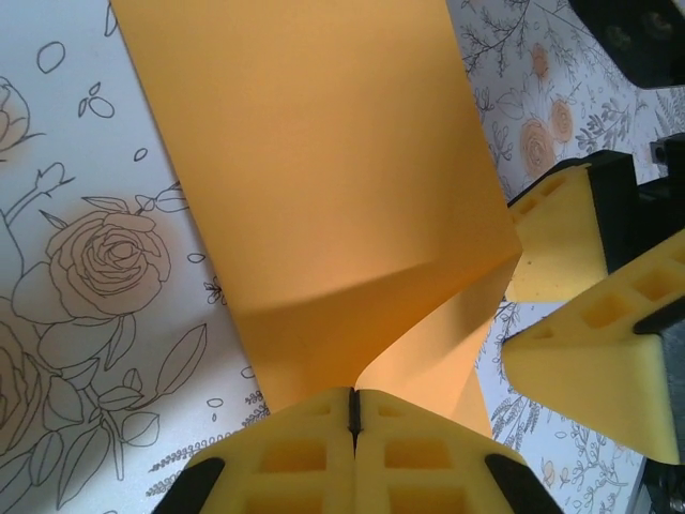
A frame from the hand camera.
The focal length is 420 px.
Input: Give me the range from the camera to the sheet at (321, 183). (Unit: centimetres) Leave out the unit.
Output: 13.2
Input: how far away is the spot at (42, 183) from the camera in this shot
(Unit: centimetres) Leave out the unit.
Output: 9.3
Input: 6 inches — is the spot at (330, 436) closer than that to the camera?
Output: Yes.
